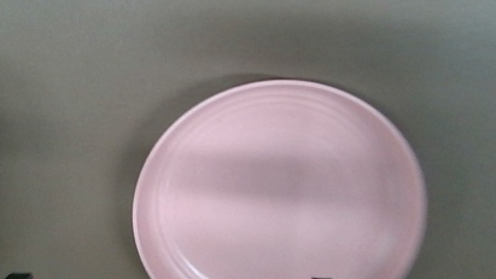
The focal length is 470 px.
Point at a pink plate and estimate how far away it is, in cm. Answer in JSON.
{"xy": [282, 184], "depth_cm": 33.7}
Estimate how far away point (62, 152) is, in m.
0.334
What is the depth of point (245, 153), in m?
0.330
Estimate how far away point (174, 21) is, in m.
0.306
